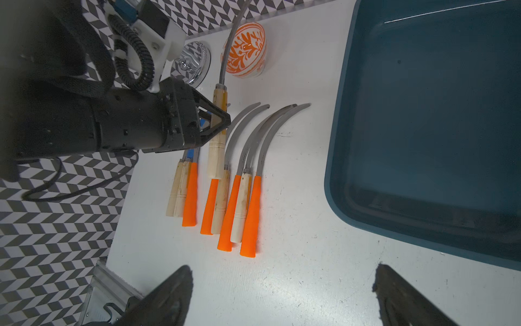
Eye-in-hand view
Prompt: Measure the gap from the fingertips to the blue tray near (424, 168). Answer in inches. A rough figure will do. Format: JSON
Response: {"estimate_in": 11}

